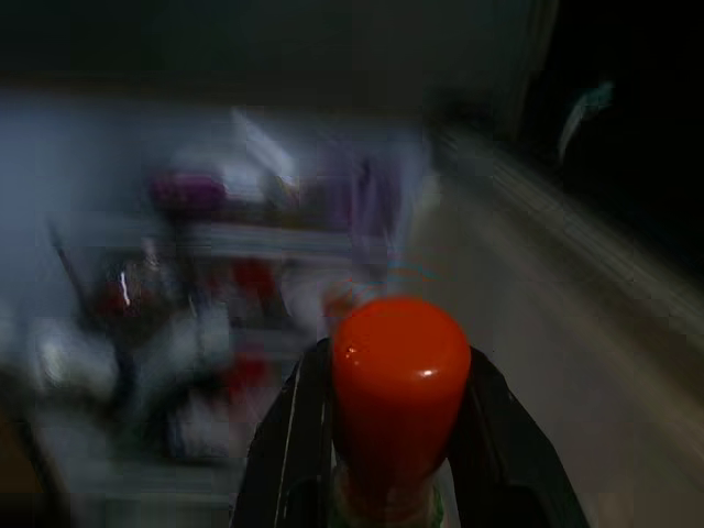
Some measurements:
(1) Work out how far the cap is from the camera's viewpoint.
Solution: 3 inches.
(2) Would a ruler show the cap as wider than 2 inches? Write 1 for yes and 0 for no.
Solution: 0
